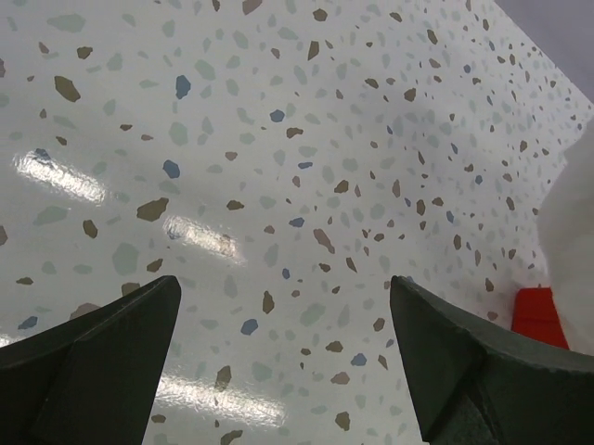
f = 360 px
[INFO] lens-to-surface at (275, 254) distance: 0.33 m
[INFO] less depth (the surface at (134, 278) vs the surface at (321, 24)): the surface at (134, 278)
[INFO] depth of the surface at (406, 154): 0.42 m
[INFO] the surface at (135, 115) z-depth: 0.28 m
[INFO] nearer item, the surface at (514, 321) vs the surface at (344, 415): the surface at (344, 415)
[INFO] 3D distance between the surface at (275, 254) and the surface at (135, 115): 0.16 m
